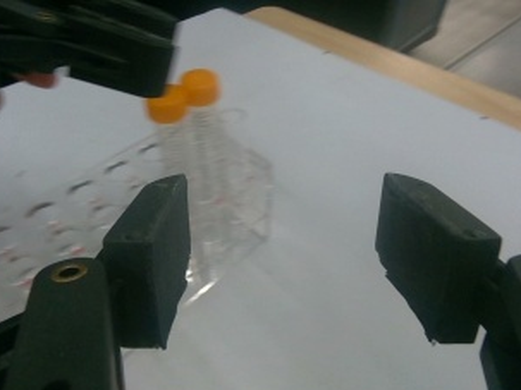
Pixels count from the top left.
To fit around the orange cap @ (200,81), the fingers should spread 1.8 centimetres.
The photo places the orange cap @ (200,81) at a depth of 19.3 centimetres.
